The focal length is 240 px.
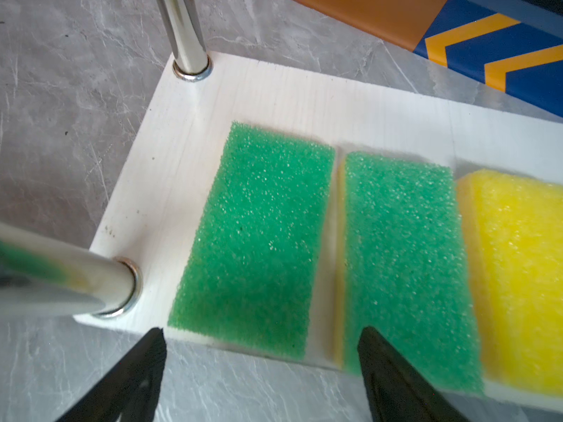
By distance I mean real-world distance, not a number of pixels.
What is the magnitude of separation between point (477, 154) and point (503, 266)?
90 millimetres

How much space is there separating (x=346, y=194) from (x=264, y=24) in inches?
10.81

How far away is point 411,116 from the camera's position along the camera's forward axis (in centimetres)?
19.6

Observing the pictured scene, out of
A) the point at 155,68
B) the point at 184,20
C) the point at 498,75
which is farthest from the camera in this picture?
the point at 498,75

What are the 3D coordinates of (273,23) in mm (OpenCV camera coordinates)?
(-11, -230, 304)

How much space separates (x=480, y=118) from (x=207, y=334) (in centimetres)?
25.4

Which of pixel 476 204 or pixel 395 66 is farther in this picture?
pixel 395 66

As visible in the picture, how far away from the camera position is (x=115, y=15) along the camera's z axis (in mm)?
273

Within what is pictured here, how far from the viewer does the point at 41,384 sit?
15.9cm

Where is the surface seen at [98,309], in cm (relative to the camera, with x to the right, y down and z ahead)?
(-8.8, 4.4, 10.9)

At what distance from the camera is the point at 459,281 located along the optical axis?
0.136 meters

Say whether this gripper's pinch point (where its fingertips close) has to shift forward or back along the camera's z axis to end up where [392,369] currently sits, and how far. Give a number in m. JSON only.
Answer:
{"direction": "back", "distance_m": 0.019}

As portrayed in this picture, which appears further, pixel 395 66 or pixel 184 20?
pixel 395 66

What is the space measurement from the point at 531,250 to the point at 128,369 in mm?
207

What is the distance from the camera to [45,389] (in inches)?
6.24

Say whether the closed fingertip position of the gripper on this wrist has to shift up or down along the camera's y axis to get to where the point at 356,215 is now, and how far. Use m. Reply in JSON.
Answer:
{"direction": "up", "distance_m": 0.046}

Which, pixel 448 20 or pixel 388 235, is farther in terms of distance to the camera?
pixel 448 20

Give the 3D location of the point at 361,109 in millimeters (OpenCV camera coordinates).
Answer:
(62, -76, 191)

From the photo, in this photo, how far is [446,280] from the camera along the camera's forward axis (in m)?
0.135

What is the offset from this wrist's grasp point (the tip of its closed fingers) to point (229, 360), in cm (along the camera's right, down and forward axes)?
(-3.3, 5.9, 8.6)

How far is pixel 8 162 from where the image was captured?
0.659ft

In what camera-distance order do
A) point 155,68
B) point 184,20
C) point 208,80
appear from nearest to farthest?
point 184,20 < point 208,80 < point 155,68

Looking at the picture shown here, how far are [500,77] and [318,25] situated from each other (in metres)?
0.253

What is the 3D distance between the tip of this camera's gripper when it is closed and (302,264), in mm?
42

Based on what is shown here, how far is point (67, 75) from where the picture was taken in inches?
9.35

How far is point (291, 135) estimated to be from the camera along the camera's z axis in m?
0.175

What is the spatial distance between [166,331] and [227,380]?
82 millimetres
